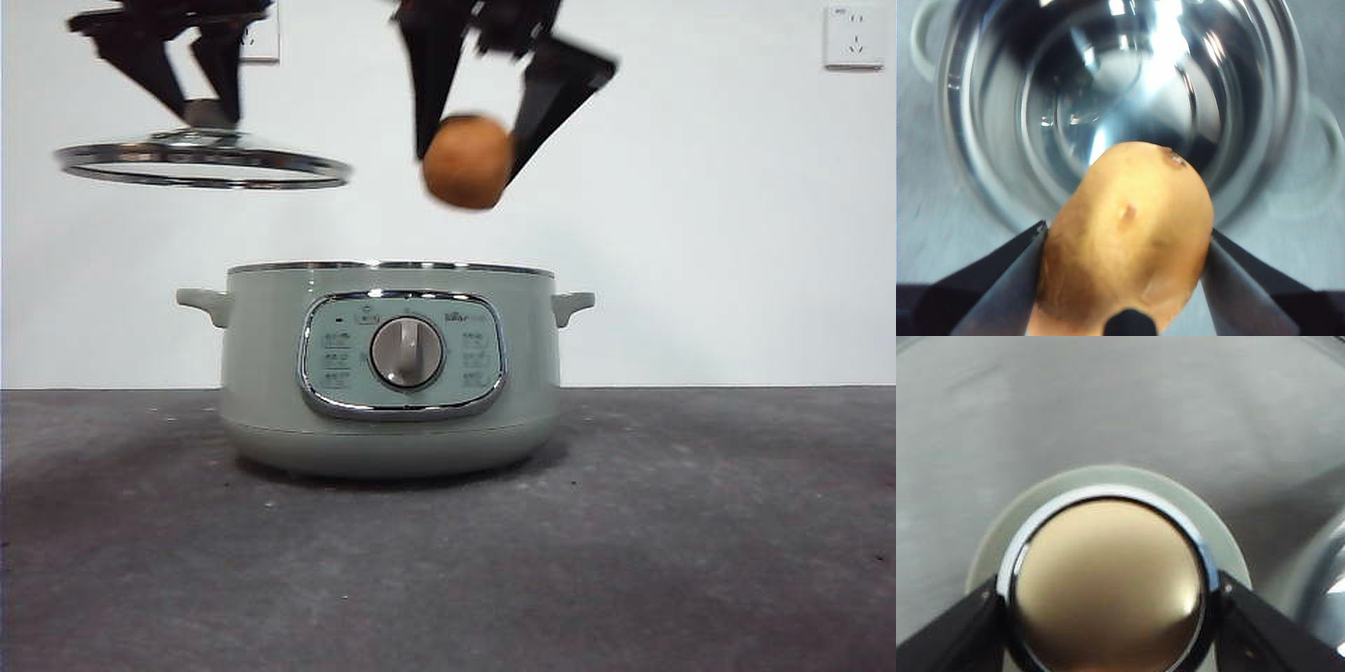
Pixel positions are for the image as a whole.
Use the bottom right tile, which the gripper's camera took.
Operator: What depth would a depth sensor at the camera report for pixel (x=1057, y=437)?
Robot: Roughly 48.8 centimeters.
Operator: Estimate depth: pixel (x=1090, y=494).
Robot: Roughly 12.0 centimeters.
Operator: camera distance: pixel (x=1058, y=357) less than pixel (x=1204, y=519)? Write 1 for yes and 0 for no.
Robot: 0
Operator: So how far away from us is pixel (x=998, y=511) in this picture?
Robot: Roughly 46.7 centimeters.
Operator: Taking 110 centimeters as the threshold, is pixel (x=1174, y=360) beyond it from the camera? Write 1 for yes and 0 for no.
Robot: 0
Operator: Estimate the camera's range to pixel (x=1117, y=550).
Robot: Roughly 11.5 centimeters.
